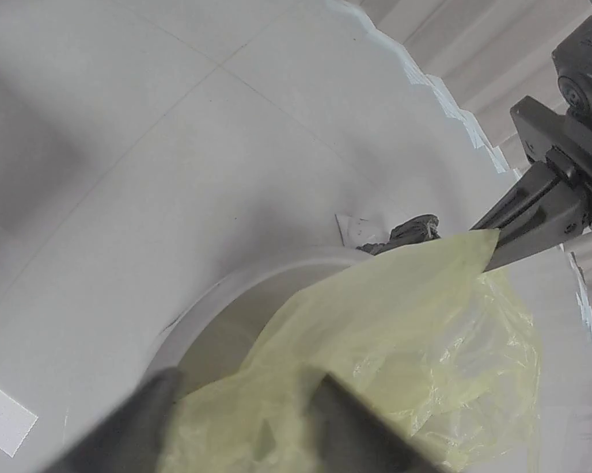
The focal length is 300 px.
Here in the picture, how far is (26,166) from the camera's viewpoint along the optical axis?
10.72 inches

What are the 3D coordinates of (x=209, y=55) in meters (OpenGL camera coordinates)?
(-0.151, 0.344, -0.489)

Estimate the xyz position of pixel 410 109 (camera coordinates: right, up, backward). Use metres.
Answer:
(0.346, 0.360, -0.825)

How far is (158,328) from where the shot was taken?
320 mm

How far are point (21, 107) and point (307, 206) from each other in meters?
0.47

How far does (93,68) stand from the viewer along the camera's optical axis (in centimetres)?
35.5

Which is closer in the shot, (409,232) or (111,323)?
(111,323)

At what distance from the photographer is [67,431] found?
0.23 metres

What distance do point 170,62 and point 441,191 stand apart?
708 mm

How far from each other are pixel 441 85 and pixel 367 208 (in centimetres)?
79.3

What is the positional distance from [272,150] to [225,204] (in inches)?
5.51

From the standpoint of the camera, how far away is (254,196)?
17.57 inches

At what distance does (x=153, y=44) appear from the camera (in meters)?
0.43

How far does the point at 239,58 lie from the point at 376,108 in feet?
1.21

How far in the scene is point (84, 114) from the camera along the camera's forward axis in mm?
332

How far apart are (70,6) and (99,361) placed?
61.6cm

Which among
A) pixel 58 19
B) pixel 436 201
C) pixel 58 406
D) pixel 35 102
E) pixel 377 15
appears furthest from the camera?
pixel 377 15

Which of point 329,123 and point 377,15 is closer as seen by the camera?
point 329,123

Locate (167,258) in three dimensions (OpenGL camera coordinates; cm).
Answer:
(-15.9, -2.9, -34.9)

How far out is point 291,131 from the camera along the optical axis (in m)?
0.53

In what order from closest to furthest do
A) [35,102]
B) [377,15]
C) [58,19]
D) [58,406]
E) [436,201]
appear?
[58,406]
[35,102]
[58,19]
[436,201]
[377,15]

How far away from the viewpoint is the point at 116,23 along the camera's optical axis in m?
0.40

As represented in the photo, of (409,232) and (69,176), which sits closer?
(69,176)
